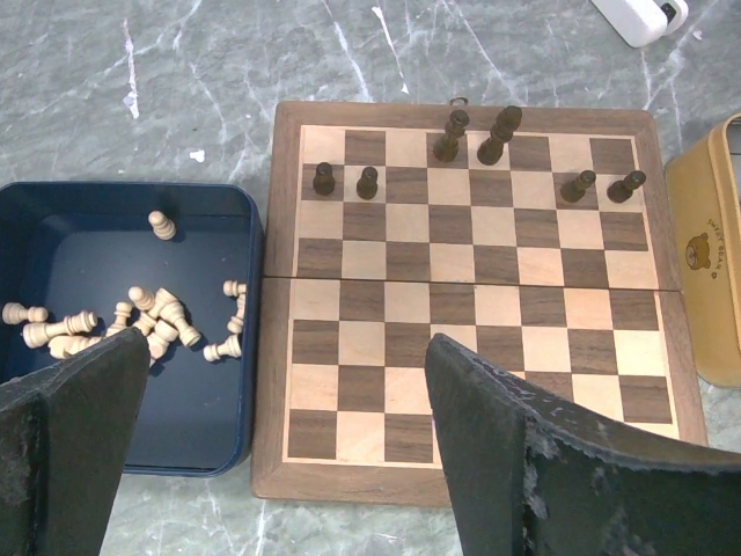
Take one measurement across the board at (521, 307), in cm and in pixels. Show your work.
Physical span ≈ 28.5 cm
Edge pixels: (264, 301), (683, 311)
Span in the image = √((683 − 264)² + (311 − 301)²) = 419 px
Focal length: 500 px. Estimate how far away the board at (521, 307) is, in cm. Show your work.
Depth = focal length × physical span ÷ span in the image = 500 × 28.5 ÷ 419 = 34.0 cm
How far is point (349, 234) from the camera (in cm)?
35.6
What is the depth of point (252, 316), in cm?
32.5
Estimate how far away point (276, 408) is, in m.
0.325
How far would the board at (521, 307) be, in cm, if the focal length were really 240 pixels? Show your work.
Depth = focal length × physical span ÷ span in the image = 240 × 28.5 ÷ 419 = 16.3 cm
